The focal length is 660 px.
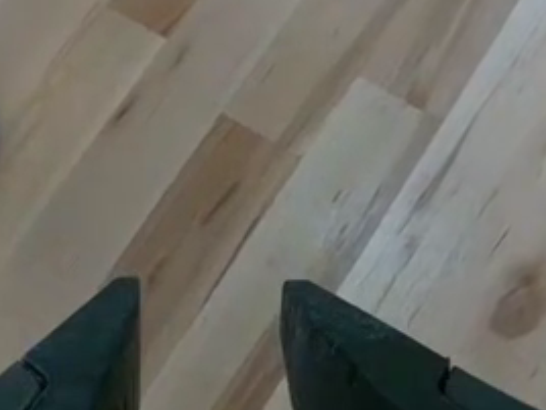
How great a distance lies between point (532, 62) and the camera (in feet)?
1.084

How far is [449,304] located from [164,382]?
125 millimetres

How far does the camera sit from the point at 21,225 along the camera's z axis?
0.295 metres

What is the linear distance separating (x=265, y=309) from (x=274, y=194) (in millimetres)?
52

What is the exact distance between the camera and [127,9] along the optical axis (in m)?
0.329

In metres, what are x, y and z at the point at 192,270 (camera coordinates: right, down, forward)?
(-0.036, 0.029, 0.294)

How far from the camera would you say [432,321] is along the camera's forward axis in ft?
0.963

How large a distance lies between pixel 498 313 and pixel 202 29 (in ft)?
0.611

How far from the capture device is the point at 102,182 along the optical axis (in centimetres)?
30.3

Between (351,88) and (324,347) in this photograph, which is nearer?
(324,347)

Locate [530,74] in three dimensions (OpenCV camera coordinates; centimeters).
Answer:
(11.6, -6.0, 32.9)

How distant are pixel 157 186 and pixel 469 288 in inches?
5.59

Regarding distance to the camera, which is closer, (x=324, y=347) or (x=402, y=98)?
(x=324, y=347)

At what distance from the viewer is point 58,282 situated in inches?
11.35

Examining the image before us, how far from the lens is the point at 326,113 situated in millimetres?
318

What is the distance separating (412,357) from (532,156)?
10.16 inches

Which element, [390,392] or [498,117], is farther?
[498,117]

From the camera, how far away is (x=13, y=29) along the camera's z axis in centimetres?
32.3

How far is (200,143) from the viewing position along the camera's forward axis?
311 mm

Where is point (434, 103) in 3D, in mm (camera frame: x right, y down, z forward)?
(73, -47, 322)
